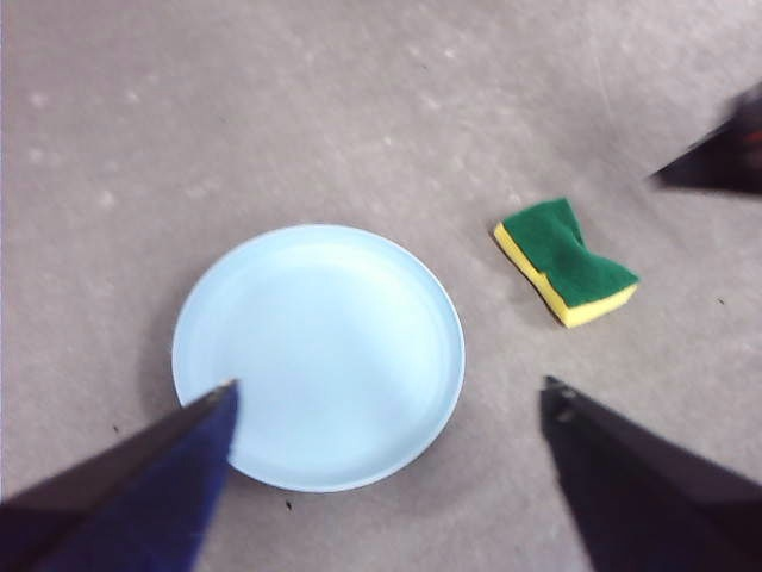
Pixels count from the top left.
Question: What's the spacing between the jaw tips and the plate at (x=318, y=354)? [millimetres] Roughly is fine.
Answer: 265 millimetres

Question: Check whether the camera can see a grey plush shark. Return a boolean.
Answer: false

